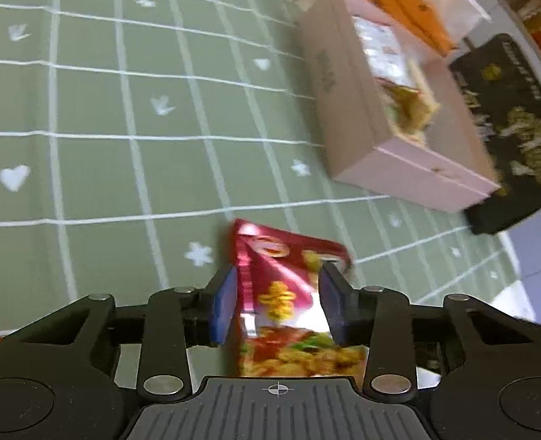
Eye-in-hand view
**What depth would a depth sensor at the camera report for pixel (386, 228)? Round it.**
About 13 inches.

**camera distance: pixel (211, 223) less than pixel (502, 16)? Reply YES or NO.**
YES.

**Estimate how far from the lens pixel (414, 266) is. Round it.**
Close to 13 inches.

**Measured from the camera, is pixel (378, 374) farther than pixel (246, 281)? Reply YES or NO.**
NO.

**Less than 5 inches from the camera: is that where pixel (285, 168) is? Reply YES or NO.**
NO.

